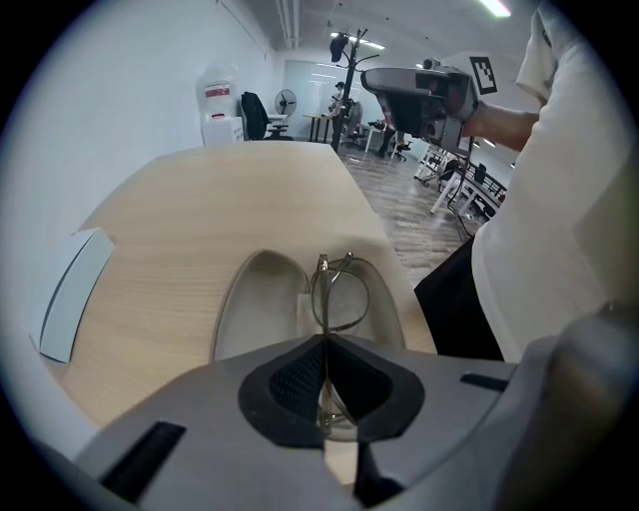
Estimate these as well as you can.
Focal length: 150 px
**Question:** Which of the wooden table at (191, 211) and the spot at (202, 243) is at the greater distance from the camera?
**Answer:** wooden table at (191, 211)

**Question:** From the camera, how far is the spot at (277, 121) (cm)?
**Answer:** 196.0

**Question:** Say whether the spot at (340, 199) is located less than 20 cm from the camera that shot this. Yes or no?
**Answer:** No.

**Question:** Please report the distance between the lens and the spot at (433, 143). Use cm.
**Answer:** 16.2

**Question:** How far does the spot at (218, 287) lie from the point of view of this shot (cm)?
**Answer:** 16.1

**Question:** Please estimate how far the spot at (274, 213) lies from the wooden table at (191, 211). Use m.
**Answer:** 0.179

